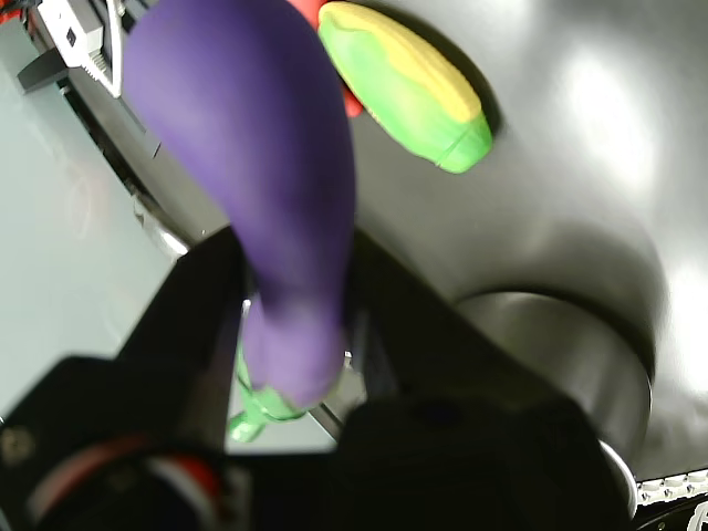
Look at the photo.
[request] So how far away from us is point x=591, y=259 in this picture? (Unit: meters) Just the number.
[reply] 0.256
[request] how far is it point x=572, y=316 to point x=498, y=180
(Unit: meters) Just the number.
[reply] 0.093
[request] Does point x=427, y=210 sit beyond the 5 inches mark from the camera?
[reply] yes
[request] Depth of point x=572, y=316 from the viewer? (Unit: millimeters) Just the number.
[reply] 259
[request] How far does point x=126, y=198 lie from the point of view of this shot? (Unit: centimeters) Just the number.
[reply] 52.9
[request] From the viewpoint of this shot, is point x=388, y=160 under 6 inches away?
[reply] no
